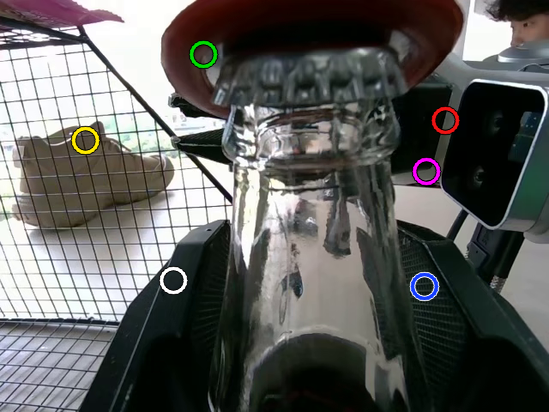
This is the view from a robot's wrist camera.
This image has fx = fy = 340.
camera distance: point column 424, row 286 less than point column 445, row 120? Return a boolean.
True
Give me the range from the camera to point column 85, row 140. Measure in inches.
About 18.3 in.
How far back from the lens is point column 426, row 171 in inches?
About 5.6 in.
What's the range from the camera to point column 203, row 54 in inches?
About 2.5 in.
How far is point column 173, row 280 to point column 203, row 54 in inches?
About 1.7 in.
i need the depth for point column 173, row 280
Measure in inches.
About 2.6 in.
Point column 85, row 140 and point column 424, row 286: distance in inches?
About 19.8 in.
